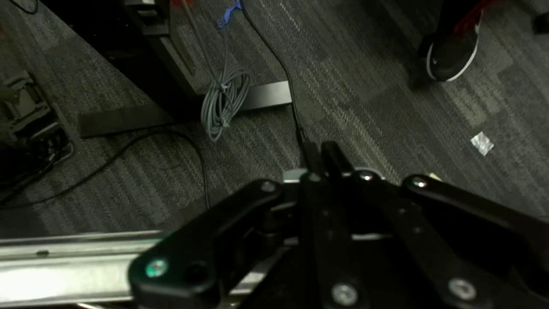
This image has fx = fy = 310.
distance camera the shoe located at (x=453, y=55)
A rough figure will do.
Its depth is about 39 inches.
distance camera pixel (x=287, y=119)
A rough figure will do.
Its depth is about 42 inches.
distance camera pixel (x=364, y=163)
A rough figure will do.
Its depth is about 41 inches.
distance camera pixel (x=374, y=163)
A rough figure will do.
Its depth is about 41 inches.
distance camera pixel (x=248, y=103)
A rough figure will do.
Its depth is about 41 inches.
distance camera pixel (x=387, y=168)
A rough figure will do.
Its depth is about 41 inches.
